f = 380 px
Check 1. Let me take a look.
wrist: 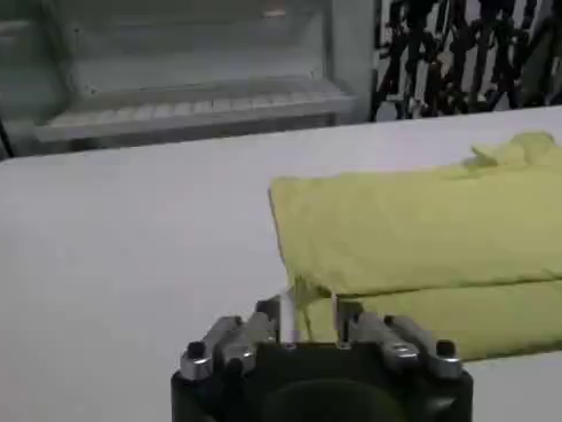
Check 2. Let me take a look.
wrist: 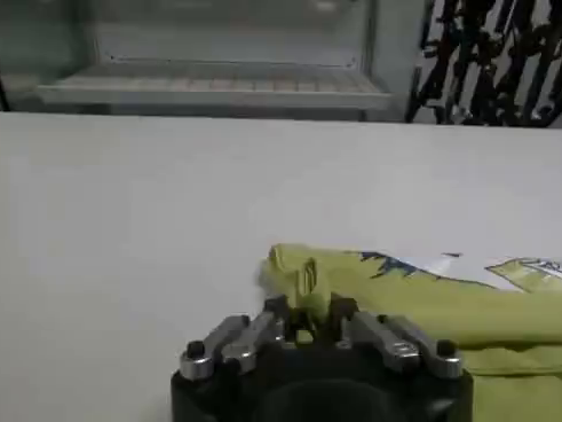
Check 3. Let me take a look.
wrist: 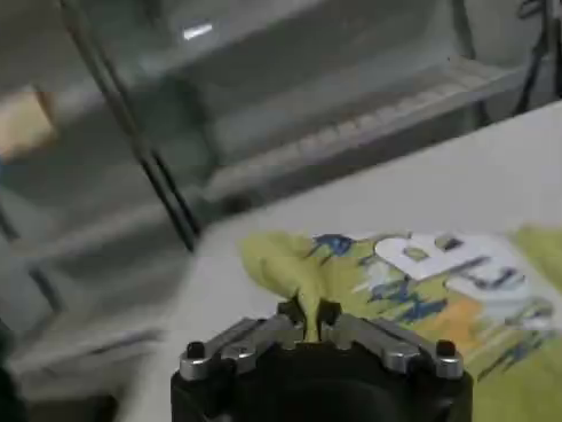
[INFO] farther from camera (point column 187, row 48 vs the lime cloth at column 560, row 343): point column 187, row 48
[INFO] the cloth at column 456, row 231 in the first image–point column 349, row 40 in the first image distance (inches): 35.6
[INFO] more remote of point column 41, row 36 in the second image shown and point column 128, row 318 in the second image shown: point column 41, row 36 in the second image shown
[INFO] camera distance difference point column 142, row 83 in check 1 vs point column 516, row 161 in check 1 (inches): 32.9
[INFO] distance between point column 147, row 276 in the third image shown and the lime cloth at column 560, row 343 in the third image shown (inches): 59.5
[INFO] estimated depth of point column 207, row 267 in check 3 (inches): 20.3
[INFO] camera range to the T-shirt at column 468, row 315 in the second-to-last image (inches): 7.9
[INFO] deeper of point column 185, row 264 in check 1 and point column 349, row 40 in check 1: point column 349, row 40 in check 1
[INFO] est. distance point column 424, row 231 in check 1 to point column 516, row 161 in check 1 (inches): 9.3
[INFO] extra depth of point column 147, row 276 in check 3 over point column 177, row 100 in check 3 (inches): 13.3
